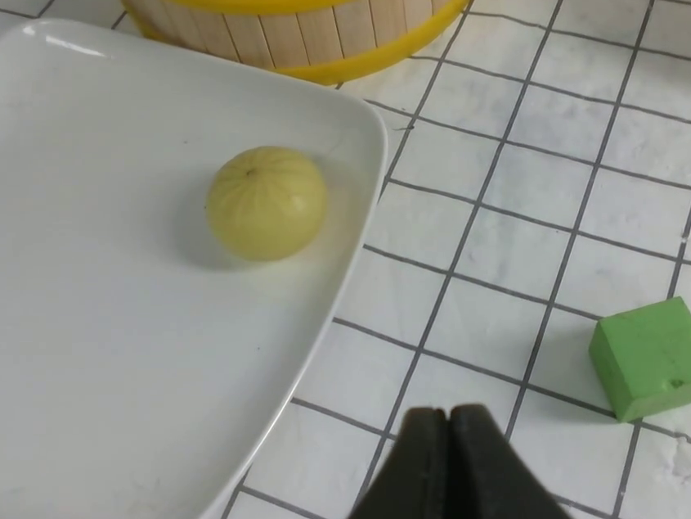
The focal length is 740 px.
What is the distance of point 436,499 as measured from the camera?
87mm

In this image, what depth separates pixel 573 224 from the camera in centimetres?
34.2

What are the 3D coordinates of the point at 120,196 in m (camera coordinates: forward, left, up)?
(0.380, 0.110, 0.031)

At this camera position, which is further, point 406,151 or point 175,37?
point 175,37

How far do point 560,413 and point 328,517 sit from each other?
0.103 metres

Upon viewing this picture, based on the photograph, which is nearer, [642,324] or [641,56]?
[642,324]

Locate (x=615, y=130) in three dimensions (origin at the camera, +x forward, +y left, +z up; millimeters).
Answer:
(365, -136, 65)

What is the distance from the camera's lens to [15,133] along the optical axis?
408 mm

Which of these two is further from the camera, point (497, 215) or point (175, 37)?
point (175, 37)

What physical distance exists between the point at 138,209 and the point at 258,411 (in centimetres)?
12.6

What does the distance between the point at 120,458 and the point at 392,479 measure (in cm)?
24.9

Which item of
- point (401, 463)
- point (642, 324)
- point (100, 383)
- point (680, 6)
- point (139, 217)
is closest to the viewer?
point (401, 463)

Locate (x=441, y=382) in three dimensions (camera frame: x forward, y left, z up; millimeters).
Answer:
(315, -41, -53)

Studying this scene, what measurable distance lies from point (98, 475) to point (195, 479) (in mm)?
42

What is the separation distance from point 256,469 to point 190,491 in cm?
2.7

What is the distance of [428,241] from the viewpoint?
13.78 inches

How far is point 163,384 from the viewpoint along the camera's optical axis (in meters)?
0.327

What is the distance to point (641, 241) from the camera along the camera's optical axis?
33.3 cm

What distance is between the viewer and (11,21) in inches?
18.48

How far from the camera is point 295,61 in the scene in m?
0.391

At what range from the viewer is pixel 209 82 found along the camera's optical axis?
399 millimetres

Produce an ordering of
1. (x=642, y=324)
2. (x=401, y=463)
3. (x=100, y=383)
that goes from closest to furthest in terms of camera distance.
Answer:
(x=401, y=463) → (x=642, y=324) → (x=100, y=383)

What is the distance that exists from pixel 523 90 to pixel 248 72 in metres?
0.143
